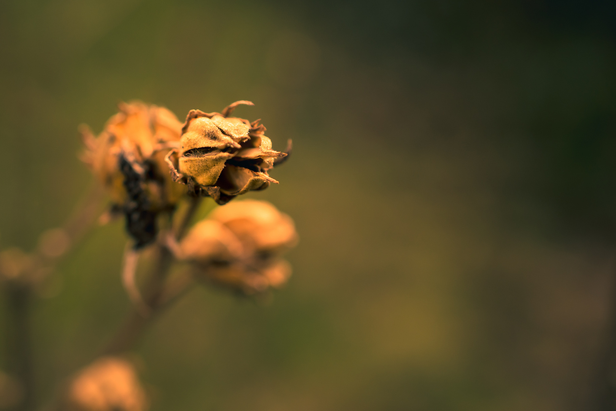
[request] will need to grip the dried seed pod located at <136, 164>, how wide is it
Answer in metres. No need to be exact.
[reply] 0.01 m
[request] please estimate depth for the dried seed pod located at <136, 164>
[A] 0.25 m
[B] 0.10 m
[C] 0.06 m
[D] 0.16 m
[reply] [C]
